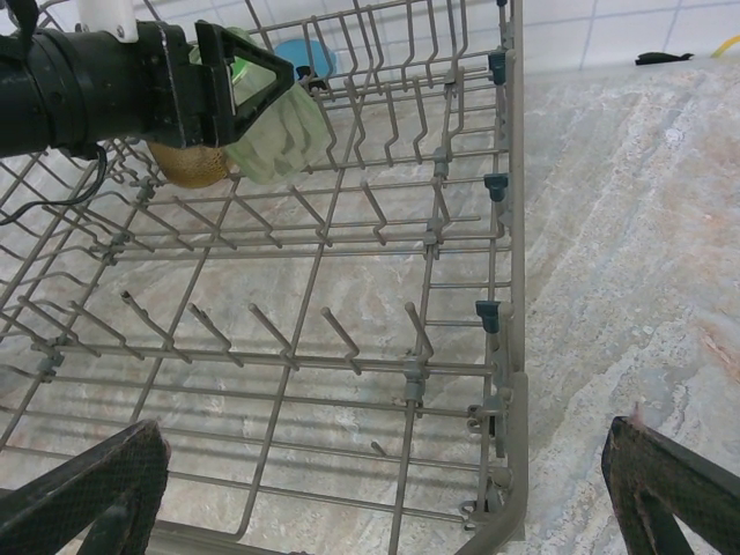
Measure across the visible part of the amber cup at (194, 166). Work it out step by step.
Actual size: about 6.4 cm
Edge pixels: (158, 163), (229, 170)
Apparent size = sqrt((229 - 158)^2 + (170 - 163)^2) = 71 px
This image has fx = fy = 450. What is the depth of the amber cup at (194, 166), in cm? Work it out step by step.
Distance from the camera = focal length * actual size / apparent size = 450 * 6.4 / 71 = 40.6 cm
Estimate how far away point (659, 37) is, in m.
0.439
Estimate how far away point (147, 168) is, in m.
0.502
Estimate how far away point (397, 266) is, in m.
0.372
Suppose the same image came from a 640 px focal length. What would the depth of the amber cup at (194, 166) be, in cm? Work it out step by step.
Distance from the camera = focal length * actual size / apparent size = 640 * 6.4 / 71 = 57.7 cm
